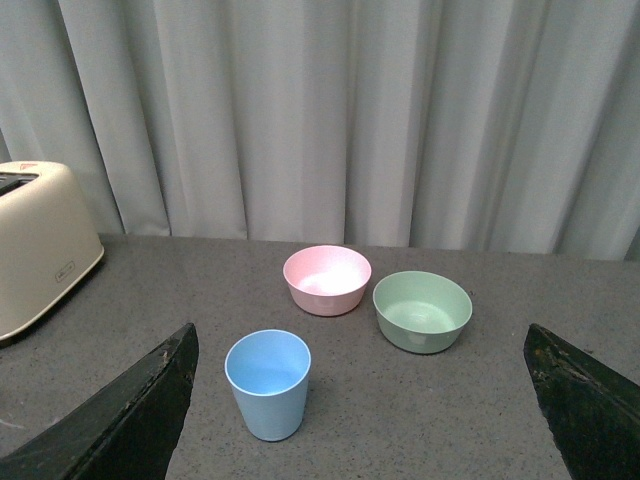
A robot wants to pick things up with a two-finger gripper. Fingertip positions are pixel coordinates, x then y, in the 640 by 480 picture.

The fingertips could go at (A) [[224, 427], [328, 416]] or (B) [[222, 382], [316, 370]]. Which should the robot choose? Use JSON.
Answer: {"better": "B", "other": "slips"}

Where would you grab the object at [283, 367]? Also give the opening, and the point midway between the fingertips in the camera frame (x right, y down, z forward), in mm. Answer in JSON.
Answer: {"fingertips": [[220, 387], [317, 374]], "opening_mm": 90, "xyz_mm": [-47, 127, 371]}

